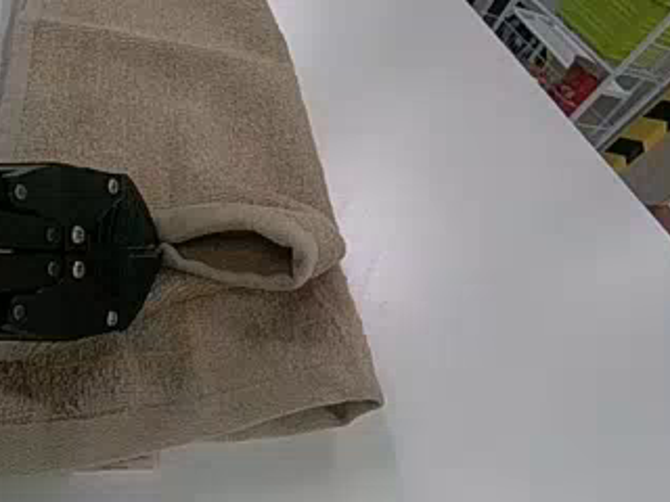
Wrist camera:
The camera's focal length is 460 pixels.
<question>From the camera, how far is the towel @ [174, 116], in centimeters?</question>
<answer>About 24.1cm.</answer>
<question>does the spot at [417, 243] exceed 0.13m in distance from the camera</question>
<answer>Yes.</answer>
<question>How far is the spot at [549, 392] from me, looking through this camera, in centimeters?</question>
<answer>About 26.1cm.</answer>
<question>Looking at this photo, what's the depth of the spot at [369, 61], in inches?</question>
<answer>About 16.5in.</answer>
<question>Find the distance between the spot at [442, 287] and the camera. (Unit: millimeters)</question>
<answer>About 277mm.</answer>
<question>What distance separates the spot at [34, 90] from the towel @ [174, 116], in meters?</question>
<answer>About 0.073m.</answer>
